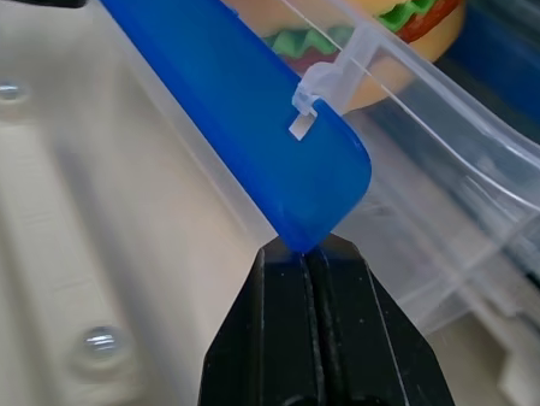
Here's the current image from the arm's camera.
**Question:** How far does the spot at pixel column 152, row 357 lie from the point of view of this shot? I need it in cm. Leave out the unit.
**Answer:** 15.2

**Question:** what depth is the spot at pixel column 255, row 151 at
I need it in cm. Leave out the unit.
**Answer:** 9.2

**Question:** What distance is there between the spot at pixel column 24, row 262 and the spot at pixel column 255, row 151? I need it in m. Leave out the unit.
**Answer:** 0.115

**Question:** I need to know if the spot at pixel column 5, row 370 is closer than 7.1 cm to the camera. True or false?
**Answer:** False

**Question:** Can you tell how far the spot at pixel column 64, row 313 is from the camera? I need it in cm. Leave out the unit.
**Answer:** 15.6

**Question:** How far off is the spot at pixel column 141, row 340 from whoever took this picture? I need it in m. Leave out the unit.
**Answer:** 0.155

